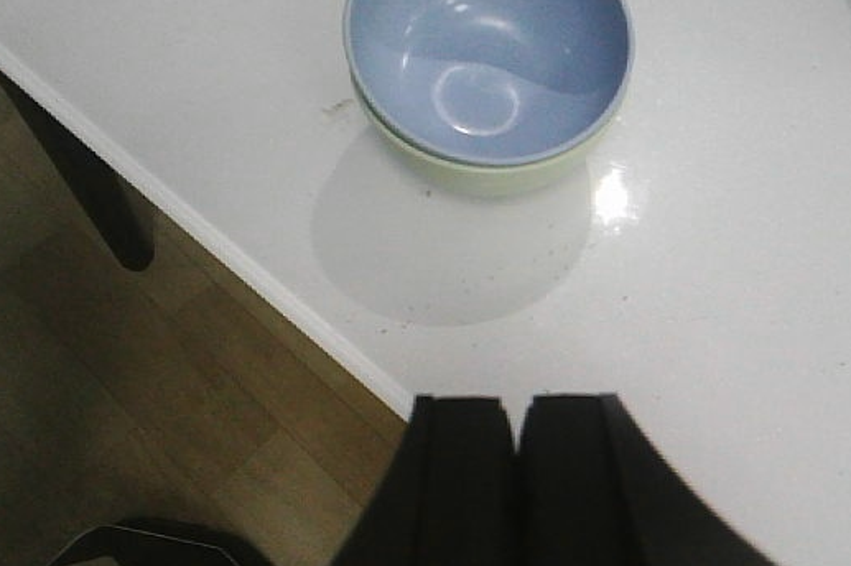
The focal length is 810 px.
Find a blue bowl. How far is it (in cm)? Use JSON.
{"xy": [486, 30], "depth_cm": 43.1}
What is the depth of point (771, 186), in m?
0.428
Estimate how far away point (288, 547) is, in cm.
103.0
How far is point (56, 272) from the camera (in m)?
1.205
